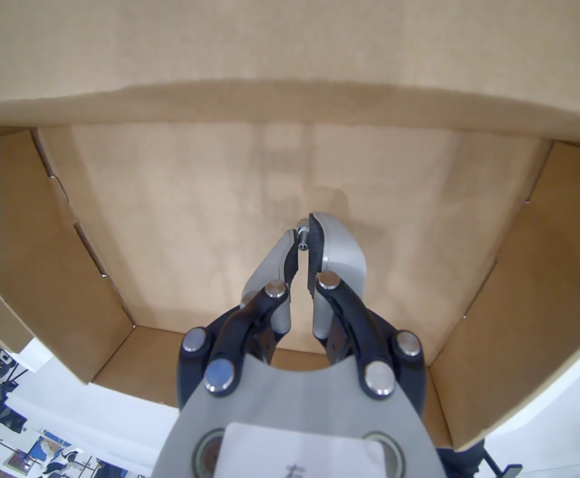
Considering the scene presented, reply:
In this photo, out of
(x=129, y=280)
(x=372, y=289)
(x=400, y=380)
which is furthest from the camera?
(x=129, y=280)

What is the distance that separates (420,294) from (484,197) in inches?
2.99

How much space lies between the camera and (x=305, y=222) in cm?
13.2

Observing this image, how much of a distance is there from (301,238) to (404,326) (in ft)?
0.388

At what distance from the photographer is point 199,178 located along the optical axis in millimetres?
128

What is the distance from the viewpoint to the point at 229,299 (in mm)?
178

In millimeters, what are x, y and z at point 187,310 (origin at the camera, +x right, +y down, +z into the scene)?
(-101, 74, 192)

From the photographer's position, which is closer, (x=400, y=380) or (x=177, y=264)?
(x=400, y=380)

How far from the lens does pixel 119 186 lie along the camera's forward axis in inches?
5.36

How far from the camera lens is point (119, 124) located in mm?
116

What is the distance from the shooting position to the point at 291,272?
0.109 m

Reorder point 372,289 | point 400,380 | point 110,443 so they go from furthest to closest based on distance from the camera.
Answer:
1. point 110,443
2. point 372,289
3. point 400,380

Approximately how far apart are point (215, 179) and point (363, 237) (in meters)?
0.097

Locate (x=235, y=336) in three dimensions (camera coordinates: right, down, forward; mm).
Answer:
(-20, 34, 69)

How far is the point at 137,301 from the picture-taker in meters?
0.194

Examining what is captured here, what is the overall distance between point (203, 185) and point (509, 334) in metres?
0.203

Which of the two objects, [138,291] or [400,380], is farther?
[138,291]

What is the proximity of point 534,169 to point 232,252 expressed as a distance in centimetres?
18.0

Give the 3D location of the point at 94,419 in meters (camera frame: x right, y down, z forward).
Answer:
(-0.307, 0.285, 0.279)

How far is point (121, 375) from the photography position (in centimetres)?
18.1

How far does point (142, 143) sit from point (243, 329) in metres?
0.122

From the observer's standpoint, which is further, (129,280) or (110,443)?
(110,443)

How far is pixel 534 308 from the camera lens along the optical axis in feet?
0.357
